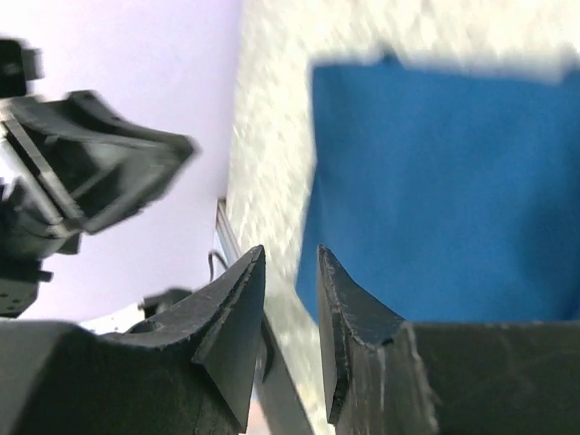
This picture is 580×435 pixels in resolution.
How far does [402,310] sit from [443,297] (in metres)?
0.036

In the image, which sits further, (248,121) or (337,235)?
(248,121)

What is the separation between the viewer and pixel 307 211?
32.7cm

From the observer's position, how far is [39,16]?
0.574 m

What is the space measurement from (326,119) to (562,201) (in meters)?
0.175

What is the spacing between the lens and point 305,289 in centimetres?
32.5

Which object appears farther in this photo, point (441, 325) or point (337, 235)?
point (337, 235)

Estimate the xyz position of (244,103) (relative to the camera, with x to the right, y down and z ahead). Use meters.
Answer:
(-0.071, -0.181, 0.617)

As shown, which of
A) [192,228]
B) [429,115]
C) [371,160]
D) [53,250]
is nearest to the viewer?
[429,115]

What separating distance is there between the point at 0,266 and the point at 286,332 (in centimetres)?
29.5

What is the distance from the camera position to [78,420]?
0.037 meters

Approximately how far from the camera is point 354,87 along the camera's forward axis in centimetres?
25.6

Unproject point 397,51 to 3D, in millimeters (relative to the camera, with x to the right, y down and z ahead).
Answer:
(70, -109, 251)

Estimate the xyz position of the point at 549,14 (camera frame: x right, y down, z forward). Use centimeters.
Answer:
(10.8, -8.4, 15.5)

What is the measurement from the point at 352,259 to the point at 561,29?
0.580 ft

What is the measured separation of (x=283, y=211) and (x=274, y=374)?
0.710ft

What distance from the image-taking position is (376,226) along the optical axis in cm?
25.2

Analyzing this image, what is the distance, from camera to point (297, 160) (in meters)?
0.420

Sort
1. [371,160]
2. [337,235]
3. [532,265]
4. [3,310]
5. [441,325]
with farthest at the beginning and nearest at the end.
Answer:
[3,310] > [337,235] > [371,160] > [532,265] > [441,325]

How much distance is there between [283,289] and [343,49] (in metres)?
0.282

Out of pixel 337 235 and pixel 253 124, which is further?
pixel 253 124

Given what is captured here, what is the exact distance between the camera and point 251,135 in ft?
1.926

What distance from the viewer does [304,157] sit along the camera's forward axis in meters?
0.402
